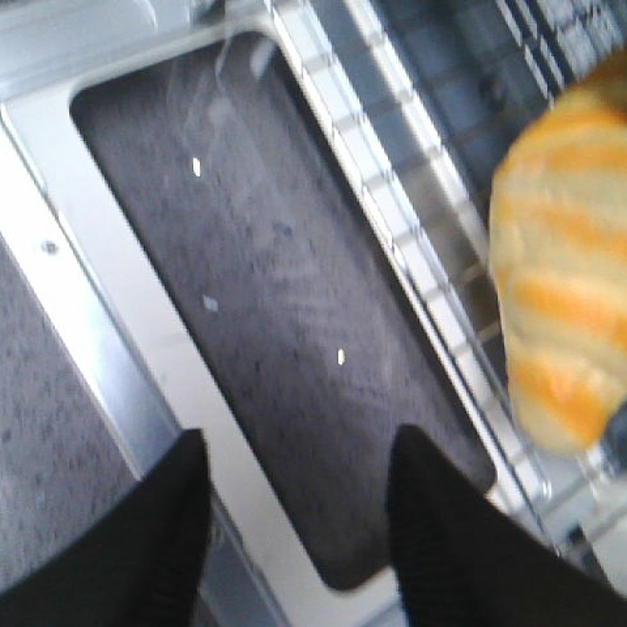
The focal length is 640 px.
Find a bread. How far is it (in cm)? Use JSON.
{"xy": [589, 261], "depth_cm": 20.4}
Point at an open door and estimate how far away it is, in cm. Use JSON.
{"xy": [268, 286], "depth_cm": 28.0}
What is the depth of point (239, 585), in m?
0.233
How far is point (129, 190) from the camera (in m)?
0.262
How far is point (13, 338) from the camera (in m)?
0.241
